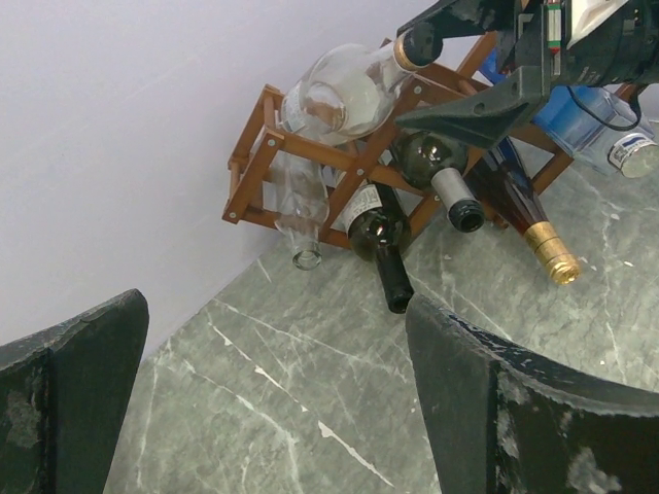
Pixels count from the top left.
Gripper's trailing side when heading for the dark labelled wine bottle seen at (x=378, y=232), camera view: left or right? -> left
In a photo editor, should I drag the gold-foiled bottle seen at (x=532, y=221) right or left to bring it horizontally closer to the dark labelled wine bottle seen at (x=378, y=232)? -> left
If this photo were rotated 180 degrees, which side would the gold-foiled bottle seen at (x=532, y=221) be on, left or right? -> left
